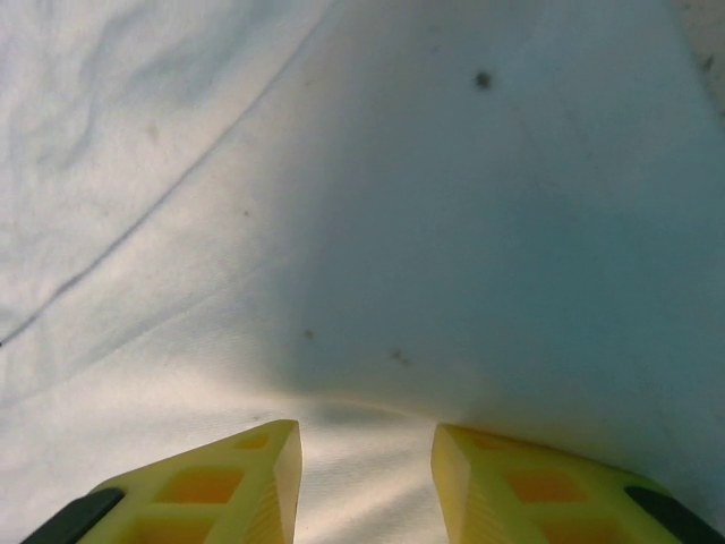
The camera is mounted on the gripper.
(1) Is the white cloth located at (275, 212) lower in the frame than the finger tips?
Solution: Nope.
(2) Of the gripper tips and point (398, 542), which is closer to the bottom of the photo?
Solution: Point (398, 542).
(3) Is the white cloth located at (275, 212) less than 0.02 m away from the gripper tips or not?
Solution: Nope.
